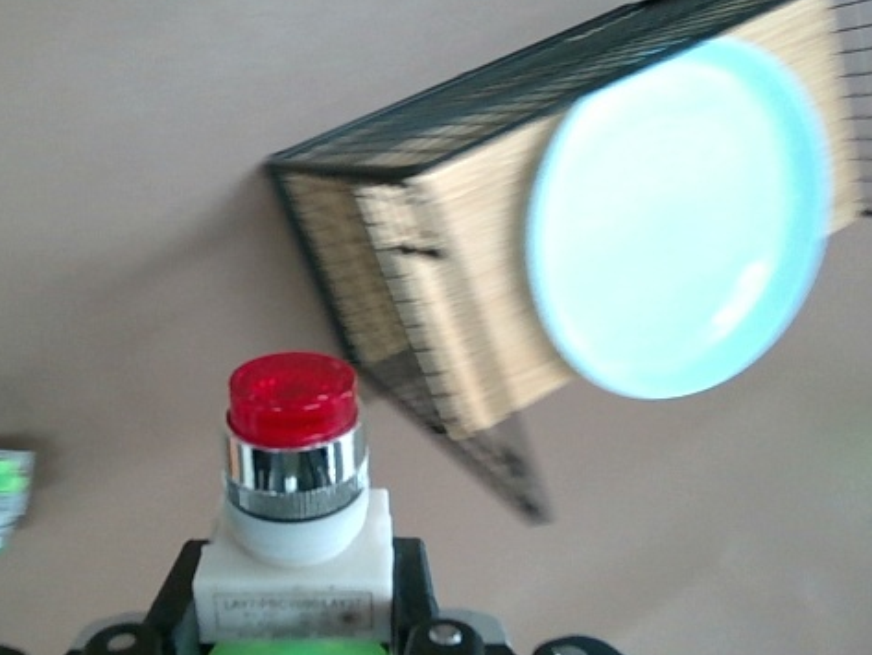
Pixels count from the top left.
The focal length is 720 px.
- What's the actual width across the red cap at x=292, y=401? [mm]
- about 24 mm
